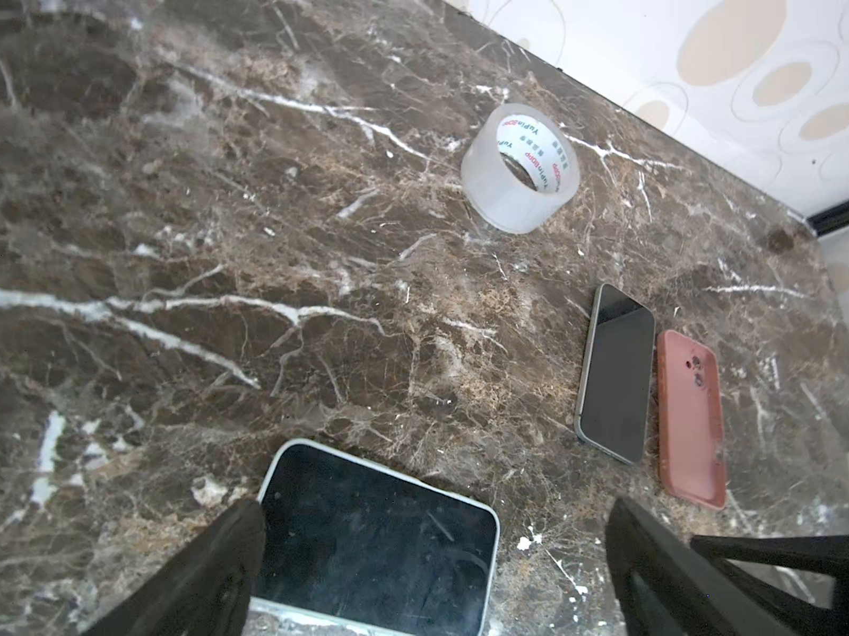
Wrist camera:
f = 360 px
Operator: Which horizontal direction does the case seen at (691, 421) take toward the white-edged phone seen at (379, 545) in this image, right or left?
Robot: left
Operator: To end up at the case seen at (691, 421), does the white-edged phone seen at (379, 545) have to move farther from the camera or closer to it?
Robot: farther
Operator: In the picture, does the path from the white-edged phone seen at (379, 545) to the case seen at (691, 421) go down or up?
Robot: up
